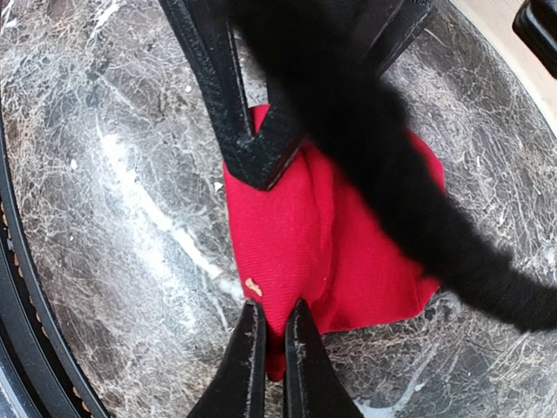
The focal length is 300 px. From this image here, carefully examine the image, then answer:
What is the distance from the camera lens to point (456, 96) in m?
0.127

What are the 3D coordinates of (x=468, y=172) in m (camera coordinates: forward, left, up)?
(0.122, -0.096, 0.018)

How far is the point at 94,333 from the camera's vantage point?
109 millimetres

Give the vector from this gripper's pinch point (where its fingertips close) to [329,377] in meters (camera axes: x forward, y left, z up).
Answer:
(-0.031, -0.010, -0.002)

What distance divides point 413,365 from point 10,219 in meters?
0.207

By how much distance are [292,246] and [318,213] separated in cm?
1.5

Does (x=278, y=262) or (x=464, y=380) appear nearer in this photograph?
(x=278, y=262)

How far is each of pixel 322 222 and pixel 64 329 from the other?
0.123 metres

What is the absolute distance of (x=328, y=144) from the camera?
0.347 ft

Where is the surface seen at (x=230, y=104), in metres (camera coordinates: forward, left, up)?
(0.080, 0.011, 0.029)

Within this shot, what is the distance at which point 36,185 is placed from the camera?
115mm

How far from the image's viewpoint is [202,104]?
0.121m

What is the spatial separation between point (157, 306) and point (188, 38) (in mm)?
98

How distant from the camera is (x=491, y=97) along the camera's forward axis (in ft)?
0.419

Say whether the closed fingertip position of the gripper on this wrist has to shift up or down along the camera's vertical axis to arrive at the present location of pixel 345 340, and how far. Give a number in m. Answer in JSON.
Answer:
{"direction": "down", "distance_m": 0.024}

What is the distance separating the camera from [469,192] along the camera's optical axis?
0.121 m

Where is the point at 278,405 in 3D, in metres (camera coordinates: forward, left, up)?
(0.108, -0.004, -0.082)

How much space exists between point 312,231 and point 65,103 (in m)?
0.135

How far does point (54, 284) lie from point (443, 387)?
190 millimetres

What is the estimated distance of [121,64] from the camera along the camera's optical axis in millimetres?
123

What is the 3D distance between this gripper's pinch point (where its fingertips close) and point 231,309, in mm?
37

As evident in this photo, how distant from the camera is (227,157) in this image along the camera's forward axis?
0.298ft

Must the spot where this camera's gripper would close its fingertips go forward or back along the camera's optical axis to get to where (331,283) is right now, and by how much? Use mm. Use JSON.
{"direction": "forward", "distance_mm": 24}

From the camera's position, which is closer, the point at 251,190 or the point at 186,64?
the point at 251,190
